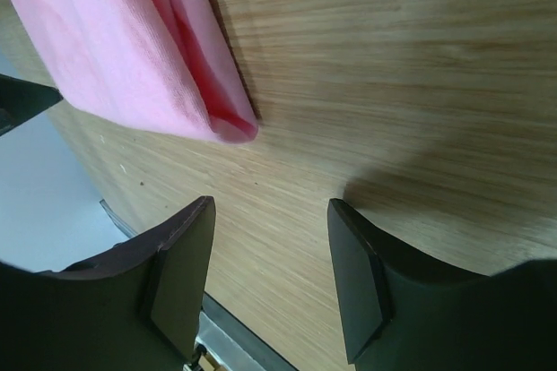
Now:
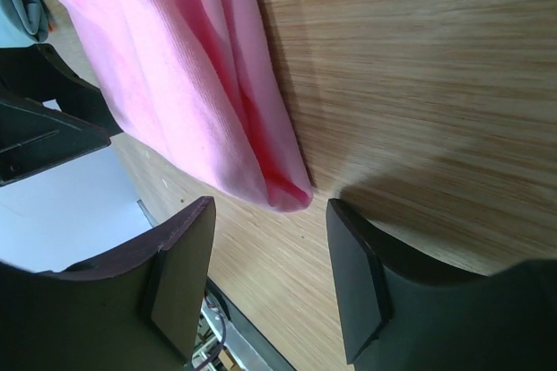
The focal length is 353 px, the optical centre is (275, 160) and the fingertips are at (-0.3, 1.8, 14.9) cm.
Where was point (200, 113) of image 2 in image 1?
[131, 30]
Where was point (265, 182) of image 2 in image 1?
[209, 112]
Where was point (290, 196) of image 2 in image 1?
[234, 127]
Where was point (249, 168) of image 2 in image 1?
[188, 91]
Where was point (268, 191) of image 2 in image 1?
[210, 118]
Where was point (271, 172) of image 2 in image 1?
[214, 104]
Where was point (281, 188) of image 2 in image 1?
[224, 120]
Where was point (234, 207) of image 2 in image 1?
[191, 172]
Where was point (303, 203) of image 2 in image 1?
[249, 135]
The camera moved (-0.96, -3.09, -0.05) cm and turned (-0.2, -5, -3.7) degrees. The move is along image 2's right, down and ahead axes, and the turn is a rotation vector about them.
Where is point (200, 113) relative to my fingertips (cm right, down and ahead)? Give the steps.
In image 1: (131, 30)
Lens distortion: small
With the camera's turn undone = (131, 30) rotated by (0.2, 5, 3.7) degrees = (174, 25)
Parallax in y = 25 - 113 = -88 px
Pixels from centre = 25 - 160 = -135 px
Depth = (focal length * move down - pixels from centre * move ahead) / parallax = (353 * (-3.09) - (-135) * (-0.05)) / (-88) = (-1090.77 - 6.75) / (-88) = -1097.52 / (-88) = 12.5 cm
Right of the camera = (x - centre x) * depth / focal length = (200 - 275) * 12.5 / 353 = -2.7 cm
Down from the camera = (y - centre y) * depth / focal length = (113 - 160) * 12.5 / 353 = -1.7 cm
Offset = (right, down, depth) - fingertips = (-2.7, -1.7, 12.5) - (-0.3, 1.8, 14.9) = (-2.4, -3.5, -2.4) cm
Between the fingers? no
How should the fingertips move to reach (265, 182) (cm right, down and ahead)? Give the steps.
In image 1: (209, 112)
Lens distortion: small
With the camera's turn undone = (209, 112) rotated by (0.2, 5, 3.7) degrees = (244, 108)
Parallax in y = 108 - 182 = -74 px
Pixels from centre = 108 - 160 = -52 px
Depth = (focal length * move down - pixels from centre * move ahead) / parallax = (353 * (-3.09) - (-52) * (-0.05)) / (-74) = (-1090.77 - 2.6) / (-74) = -1093.37 / (-74) = 14.8 cm
Right of the camera = (x - centre x) * depth / focal length = (265 - 275) * 14.8 / 353 = -0.4 cm
Down from the camera = (y - centre y) * depth / focal length = (182 - 160) * 14.8 / 353 = 0.9 cm
Offset = (right, down, depth) - fingertips = (-0.4, 0.9, 14.8) - (-0.3, 1.8, 14.9) = (-0.1, -0.9, -0.1) cm
Between the fingers? maybe
